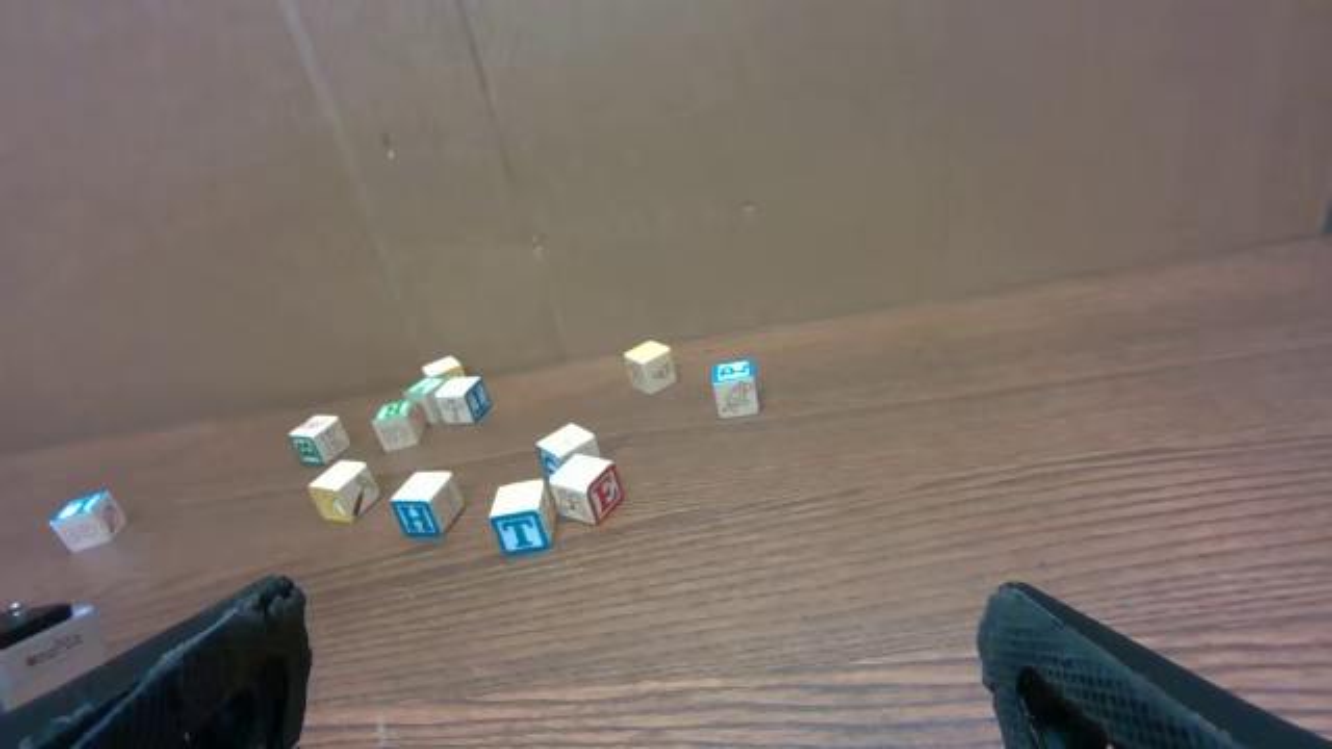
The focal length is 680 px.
In a mirror-image copy of this picture, where would the blue-faced cube at pixel column 427, row 500 be relative to the cream cube at pixel column 650, row 365: right or left?
=> right
Starting your eye at the cream cube at pixel column 650, row 365 in the image and moving it to the blue-faced cube at pixel column 427, row 500, does your gaze move left or right?
=> left
If the photo were rotated 90 degrees clockwise, which would be further left: the cream cube at pixel column 650, row 365 or the blue-faced cube at pixel column 427, row 500?
=> the blue-faced cube
